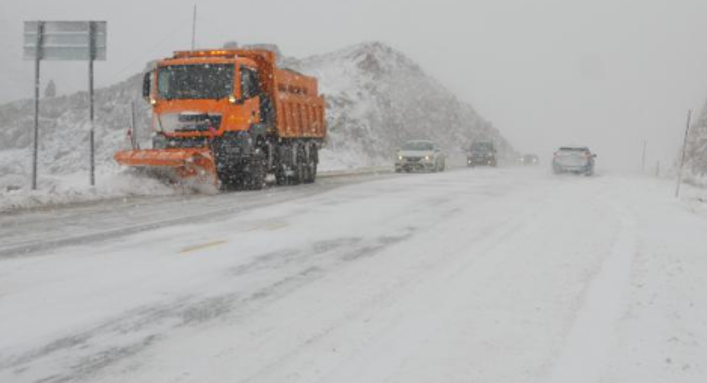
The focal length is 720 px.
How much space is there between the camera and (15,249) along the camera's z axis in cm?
927

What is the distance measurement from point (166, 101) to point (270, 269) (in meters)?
12.6

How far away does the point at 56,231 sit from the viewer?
36.1 ft

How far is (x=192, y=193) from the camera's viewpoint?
749 inches

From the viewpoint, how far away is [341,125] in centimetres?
5806

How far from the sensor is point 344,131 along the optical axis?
5765 centimetres

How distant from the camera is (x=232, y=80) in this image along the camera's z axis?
63.2 feet

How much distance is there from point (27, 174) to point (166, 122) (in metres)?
58.6

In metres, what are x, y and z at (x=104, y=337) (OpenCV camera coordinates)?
(-1.62, 0.95, 5.41)

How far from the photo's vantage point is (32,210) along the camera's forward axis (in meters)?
14.9

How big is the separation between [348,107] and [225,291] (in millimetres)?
56949

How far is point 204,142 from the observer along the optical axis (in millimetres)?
19208

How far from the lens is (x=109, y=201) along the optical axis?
16896mm

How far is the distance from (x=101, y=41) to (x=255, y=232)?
13.5 metres

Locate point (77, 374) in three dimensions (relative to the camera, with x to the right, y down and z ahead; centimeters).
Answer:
(-153, 102, 466)

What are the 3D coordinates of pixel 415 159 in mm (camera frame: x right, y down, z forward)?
(3051, -1611, 35152)
